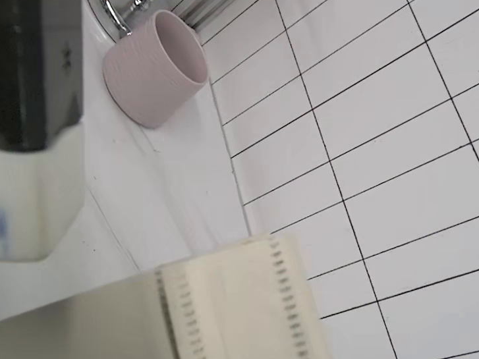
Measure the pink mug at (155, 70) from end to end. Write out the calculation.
Real size ≈ 12.5 cm
Edge pixels: (115, 102), (197, 39)
Size in the image = √((197 − 115)² + (102 − 39)²) = 103 px
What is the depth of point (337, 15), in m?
0.630
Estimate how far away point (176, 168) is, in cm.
56.1
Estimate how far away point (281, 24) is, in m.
0.690
